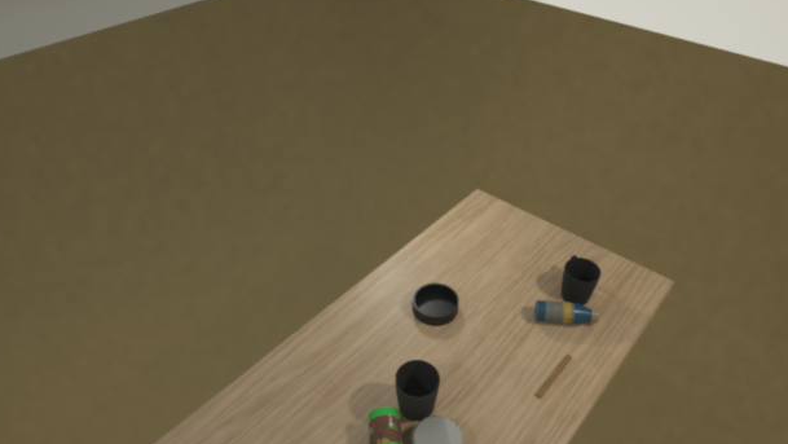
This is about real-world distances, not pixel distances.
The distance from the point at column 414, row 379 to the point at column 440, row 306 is 20.9 cm.
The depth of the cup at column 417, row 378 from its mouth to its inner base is 7.6 cm.
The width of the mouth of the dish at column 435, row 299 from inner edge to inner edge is 8.7 cm.
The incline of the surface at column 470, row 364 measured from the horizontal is 0°.
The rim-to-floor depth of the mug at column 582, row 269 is 7.5 cm.
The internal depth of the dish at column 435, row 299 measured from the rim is 2.4 cm.
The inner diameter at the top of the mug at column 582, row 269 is 7.0 cm.
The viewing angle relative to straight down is 50°.
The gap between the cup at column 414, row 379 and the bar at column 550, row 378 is 18.3 cm.
